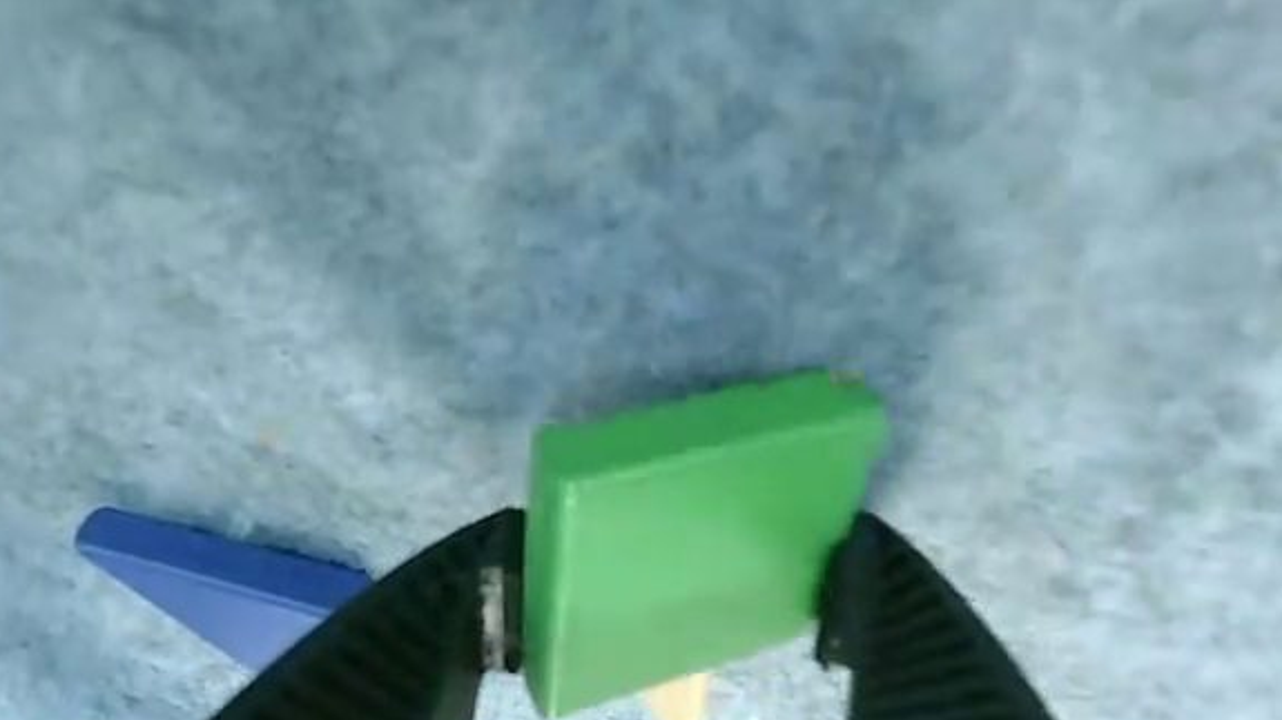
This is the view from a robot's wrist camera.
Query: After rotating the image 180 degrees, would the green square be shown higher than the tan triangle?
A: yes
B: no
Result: B
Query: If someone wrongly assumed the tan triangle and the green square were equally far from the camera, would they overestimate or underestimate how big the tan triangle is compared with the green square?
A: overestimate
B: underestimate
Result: B
